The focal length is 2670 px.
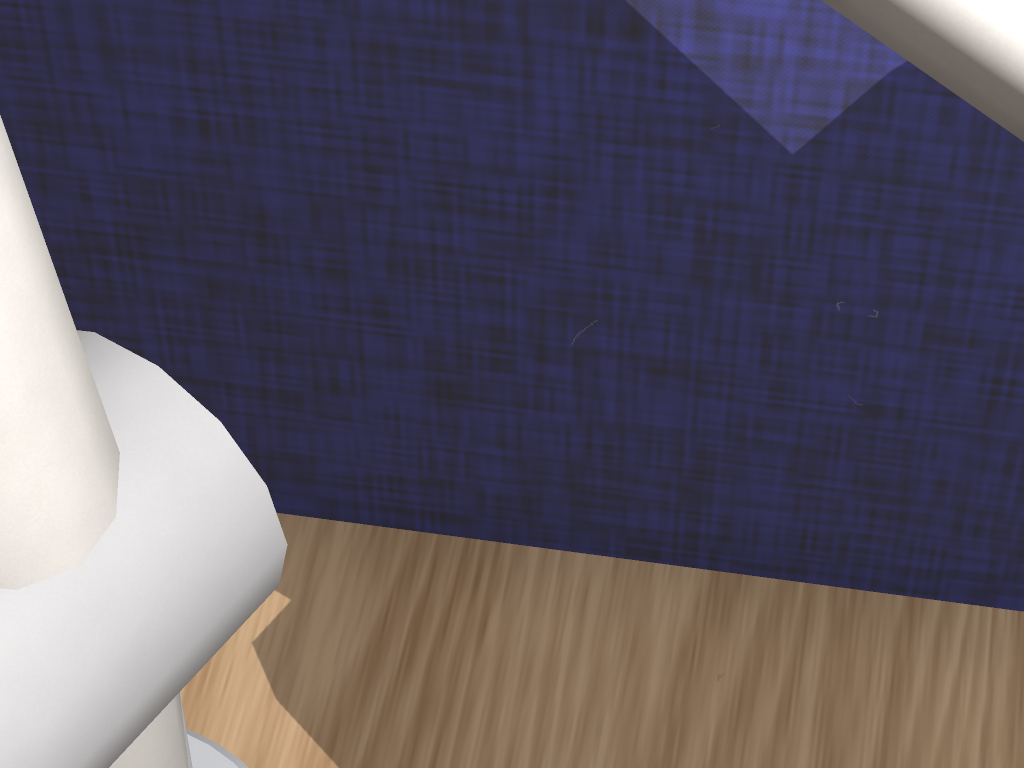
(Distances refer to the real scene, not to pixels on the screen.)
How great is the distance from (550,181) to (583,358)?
0.083 metres

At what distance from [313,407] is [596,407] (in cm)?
10.5

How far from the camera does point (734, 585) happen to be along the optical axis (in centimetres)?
99.2

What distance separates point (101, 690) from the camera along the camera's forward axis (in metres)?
0.713

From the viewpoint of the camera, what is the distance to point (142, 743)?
0.768m

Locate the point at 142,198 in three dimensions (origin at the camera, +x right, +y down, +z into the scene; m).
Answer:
(-0.125, -0.063, 0.900)

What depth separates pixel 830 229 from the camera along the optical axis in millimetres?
856

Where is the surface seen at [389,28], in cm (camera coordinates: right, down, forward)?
(-3.8, -11.0, 82.4)

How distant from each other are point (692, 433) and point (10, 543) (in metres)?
0.318

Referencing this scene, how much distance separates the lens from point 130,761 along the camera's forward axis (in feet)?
2.522

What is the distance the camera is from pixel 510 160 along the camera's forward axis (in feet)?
2.813

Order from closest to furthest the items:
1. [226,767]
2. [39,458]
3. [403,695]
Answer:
[39,458], [226,767], [403,695]

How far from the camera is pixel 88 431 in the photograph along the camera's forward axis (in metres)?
0.699

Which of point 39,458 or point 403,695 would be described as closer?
point 39,458

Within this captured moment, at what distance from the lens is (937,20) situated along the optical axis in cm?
40.8

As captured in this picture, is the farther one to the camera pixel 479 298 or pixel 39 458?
pixel 479 298

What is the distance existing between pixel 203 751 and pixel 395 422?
14.1cm

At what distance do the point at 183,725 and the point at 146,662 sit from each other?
9.3cm

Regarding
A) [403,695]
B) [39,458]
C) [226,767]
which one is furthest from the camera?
[403,695]

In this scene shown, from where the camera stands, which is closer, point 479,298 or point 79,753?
point 79,753

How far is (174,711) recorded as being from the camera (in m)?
0.786

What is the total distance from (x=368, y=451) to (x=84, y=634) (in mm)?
282

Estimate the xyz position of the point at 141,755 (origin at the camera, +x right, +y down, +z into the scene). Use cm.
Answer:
(-10.7, 10.7, 77.1)
